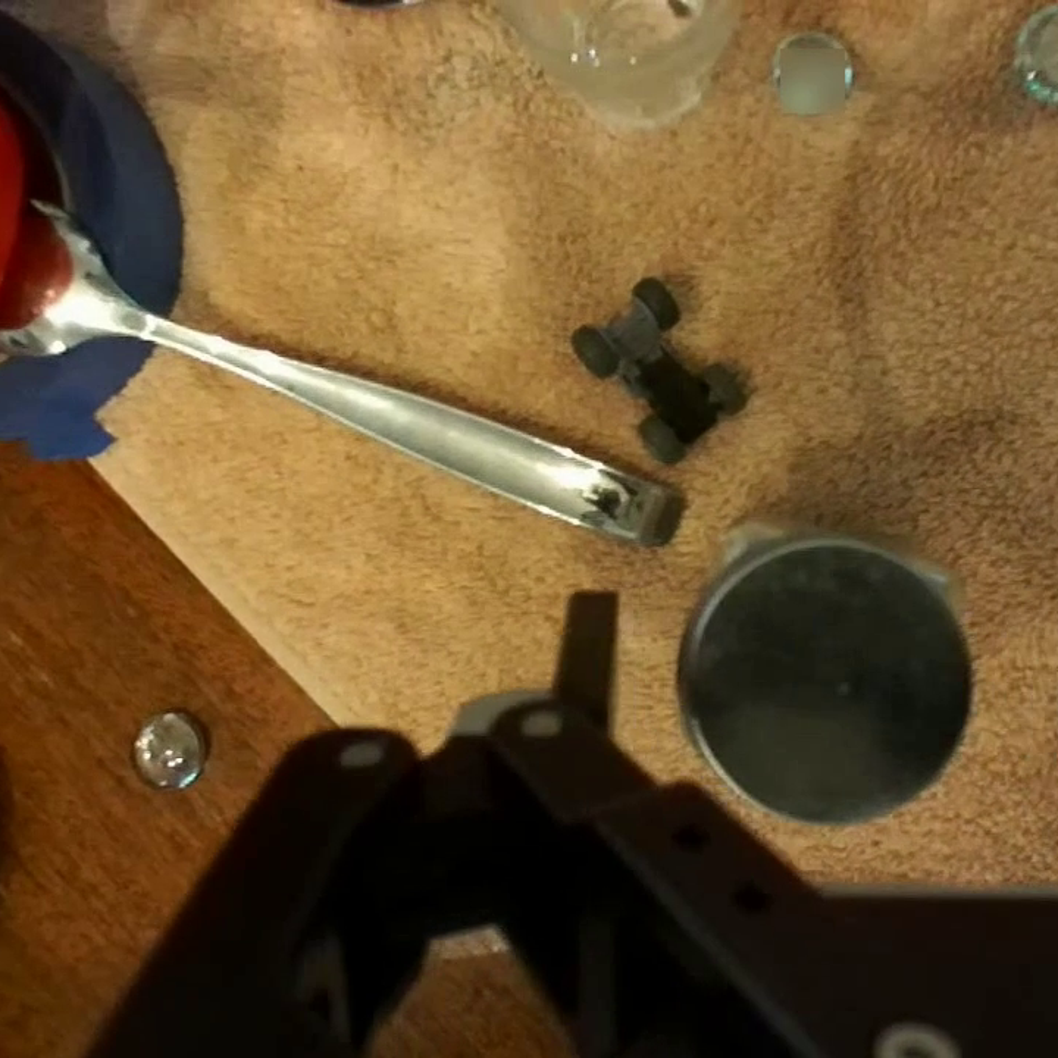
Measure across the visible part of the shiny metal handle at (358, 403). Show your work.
Real size ≈ 14.3 cm
Edge pixels: (142, 319), (674, 527)
Apparent size = √((674 − 142)² + (527 − 319)²) = 571 px
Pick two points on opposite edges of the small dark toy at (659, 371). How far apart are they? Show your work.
Real size ≈ 3.5 cm
Edge pixels: (618, 317), (706, 431)
Apparent size = √((706 − 618)² + (431 − 317)²) = 144 px
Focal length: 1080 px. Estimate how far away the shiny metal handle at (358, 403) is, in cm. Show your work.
Distance = focal length × real size ÷ apparent size = 1080 × 14.3 ÷ 571 = 27.0 cm
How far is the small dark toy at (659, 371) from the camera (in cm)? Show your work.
Distance = focal length × real size ÷ apparent size = 1080 × 3.5 ÷ 144 = 26.2 cm
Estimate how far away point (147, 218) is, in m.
0.272
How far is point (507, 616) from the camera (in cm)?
27.6
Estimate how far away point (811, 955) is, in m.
0.078
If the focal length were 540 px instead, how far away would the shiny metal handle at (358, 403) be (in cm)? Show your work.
Distance = focal length × real size ÷ apparent size = 540 × 14.3 ÷ 571 = 13.5 cm
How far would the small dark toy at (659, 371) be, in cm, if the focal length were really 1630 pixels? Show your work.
Distance = focal length × real size ÷ apparent size = 1630 × 3.5 ÷ 144 = 39.6 cm
